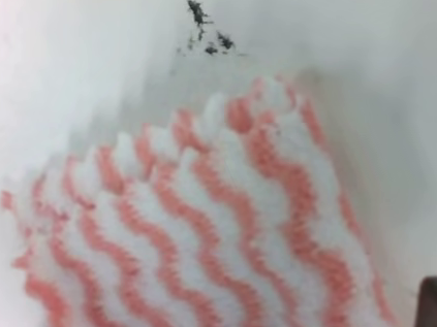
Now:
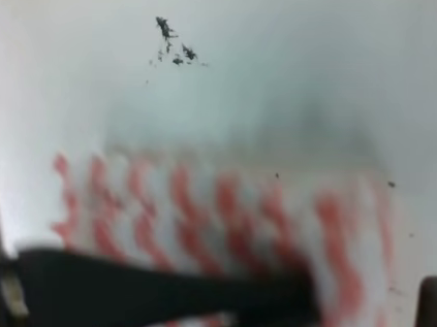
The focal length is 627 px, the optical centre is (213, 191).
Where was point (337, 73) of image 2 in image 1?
[400, 67]
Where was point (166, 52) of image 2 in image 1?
[198, 39]
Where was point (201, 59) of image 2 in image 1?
[240, 48]
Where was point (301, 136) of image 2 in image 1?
[354, 137]
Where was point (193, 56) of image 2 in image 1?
[230, 45]
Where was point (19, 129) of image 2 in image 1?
[16, 123]
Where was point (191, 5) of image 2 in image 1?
out of view
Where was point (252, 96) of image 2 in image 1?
[298, 91]
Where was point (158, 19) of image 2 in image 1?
[190, 2]
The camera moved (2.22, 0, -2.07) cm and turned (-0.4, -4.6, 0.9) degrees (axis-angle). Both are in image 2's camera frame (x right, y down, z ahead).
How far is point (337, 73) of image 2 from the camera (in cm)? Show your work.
Match in image 1: (400, 67)
Lens distortion: small
Corrected for the turn = (400, 67) rotated by (0.4, 4.6, -0.9) degrees = (455, 56)
Shift in x = 455 − 337 = 118 px
Pixels from centre = 455 − 213 = 242 px
Depth = (focal length × move right − pixels from centre × move ahead) ÷ shift = (627 × 2.22 − 242 × (-2.07)) ÷ 118 = (1391.94 − (-500.94)) ÷ 118 = 1892.88 ÷ 118 = 16.0 cm
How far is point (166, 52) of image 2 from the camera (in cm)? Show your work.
Match in image 1: (198, 39)
Lens distortion: small
Corrected for the turn = (198, 39) rotated by (0.4, 4.6, -0.9) degrees = (246, 34)
Shift in x = 246 − 166 = 80 px
Pixels from centre = 246 − 213 = 33 px
Depth = (focal length × move right − pixels from centre × move ahead) ÷ shift = (627 × 2.22 − 33 × (-2.07)) ÷ 80 = (1391.94 − (-68.31)) ÷ 80 = 1460.25 ÷ 80 = 18.3 cm
